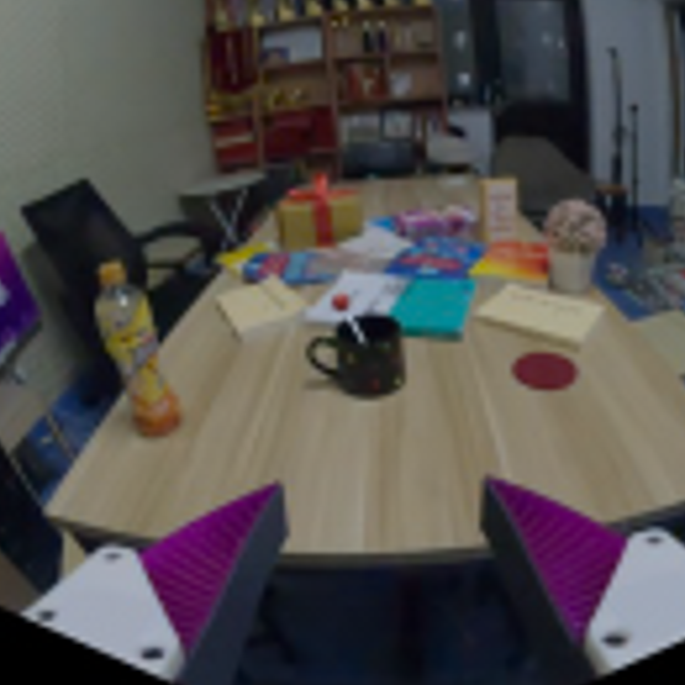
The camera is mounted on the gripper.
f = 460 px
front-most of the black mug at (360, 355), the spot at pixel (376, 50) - The black mug at (360, 355).
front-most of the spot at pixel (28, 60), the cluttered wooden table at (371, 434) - The cluttered wooden table at (371, 434).
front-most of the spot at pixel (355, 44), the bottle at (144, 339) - The bottle at (144, 339).
